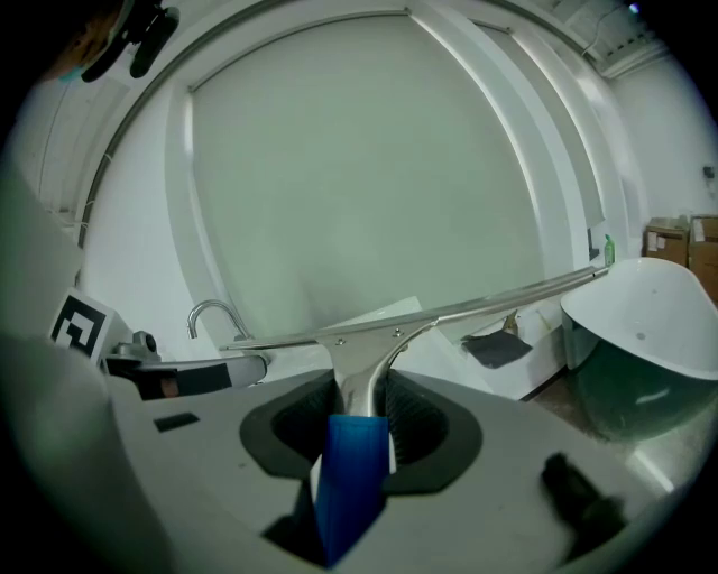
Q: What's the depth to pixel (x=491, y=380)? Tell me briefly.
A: Roughly 0.588 m from the viewpoint.
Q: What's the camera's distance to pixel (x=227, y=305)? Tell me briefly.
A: Around 0.435 m.
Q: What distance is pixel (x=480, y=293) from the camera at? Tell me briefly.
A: Approximately 0.700 m.
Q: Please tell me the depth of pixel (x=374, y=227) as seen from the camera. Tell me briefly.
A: Roughly 0.649 m from the viewpoint.
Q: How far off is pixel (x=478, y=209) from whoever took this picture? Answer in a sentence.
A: That's 0.621 m.
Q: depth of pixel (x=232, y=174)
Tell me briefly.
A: Approximately 0.597 m.
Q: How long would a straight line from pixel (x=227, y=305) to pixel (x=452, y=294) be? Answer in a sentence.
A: They're about 0.857 m apart.
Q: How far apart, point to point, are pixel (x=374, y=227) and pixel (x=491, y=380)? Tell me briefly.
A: roughly 0.850 m
